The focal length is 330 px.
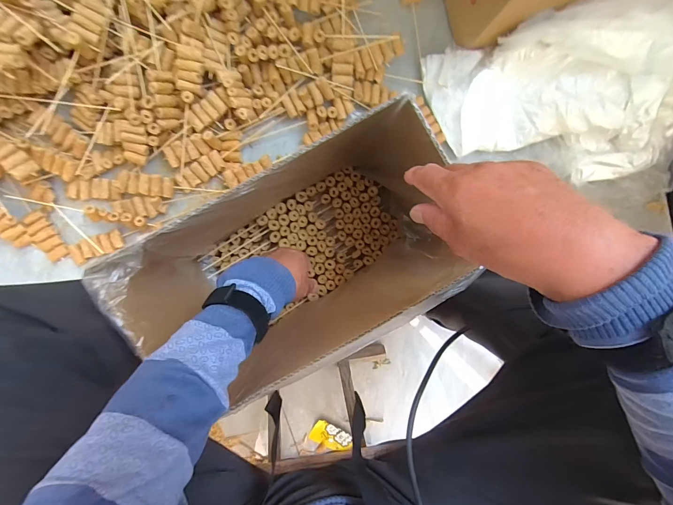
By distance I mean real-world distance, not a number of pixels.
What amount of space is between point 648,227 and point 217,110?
0.887m

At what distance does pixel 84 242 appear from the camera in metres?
0.616

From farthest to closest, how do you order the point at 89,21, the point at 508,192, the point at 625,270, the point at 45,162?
the point at 45,162 > the point at 89,21 > the point at 508,192 > the point at 625,270

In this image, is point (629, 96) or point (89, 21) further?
point (629, 96)

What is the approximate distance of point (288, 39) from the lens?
568mm

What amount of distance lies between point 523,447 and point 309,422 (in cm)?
51.1

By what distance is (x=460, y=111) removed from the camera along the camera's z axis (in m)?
0.620

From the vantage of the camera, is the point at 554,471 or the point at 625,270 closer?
the point at 625,270

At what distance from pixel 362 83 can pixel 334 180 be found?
194 millimetres

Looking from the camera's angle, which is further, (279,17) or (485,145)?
(485,145)

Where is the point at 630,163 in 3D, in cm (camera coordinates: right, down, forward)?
(54.7, -16.7, 61.5)

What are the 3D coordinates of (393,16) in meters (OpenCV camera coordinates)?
(0.107, -0.441, 0.618)

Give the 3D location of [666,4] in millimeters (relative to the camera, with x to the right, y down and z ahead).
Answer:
(481, -362, 482)

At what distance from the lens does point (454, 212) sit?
0.746 feet

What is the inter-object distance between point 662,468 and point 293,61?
0.660 metres

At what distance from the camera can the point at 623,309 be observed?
0.551ft

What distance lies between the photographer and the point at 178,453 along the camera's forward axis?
0.750ft

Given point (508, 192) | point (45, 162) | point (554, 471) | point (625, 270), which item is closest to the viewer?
point (625, 270)

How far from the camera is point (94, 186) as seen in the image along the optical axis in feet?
1.998

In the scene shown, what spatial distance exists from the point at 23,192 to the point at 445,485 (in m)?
0.827

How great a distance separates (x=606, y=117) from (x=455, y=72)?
27.5 centimetres

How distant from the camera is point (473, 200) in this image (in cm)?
21.7

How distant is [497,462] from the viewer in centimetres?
28.9
